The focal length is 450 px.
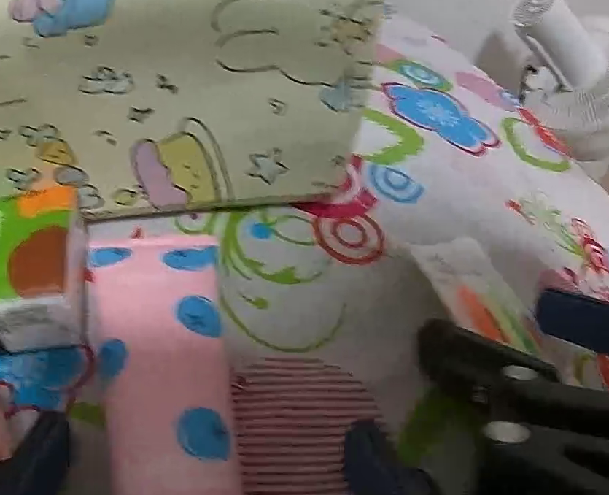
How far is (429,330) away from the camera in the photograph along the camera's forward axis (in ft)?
0.45

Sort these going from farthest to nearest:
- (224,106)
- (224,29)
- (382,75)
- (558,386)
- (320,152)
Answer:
(382,75) > (320,152) > (224,106) > (224,29) > (558,386)

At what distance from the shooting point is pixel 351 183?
0.21 m

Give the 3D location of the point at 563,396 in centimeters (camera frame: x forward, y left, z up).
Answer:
(8.5, -6.0, -3.0)

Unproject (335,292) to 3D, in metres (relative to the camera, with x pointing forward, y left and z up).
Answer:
(0.159, -0.011, -0.016)

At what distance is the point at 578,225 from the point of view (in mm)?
233

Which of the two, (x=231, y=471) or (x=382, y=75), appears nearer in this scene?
(x=231, y=471)

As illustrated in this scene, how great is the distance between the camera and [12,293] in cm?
10.1

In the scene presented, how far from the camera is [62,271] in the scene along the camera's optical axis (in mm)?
110

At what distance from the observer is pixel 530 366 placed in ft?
0.34

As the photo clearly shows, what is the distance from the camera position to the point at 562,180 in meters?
0.27

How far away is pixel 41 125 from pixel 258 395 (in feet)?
0.35

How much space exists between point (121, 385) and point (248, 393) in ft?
0.13

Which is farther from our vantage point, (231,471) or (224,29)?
(224,29)

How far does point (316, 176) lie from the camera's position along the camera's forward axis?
0.566ft

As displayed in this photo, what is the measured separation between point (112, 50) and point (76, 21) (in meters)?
0.01

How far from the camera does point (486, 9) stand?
67.2 cm

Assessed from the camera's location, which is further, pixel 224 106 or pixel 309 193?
pixel 309 193

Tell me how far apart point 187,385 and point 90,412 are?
3.5 cm

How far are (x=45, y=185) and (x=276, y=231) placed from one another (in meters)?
0.09

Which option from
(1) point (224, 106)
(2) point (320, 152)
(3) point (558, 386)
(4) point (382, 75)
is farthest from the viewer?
(4) point (382, 75)

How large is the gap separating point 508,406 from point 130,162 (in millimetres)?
135

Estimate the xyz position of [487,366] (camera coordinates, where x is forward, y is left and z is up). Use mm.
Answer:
(112, -51, -30)
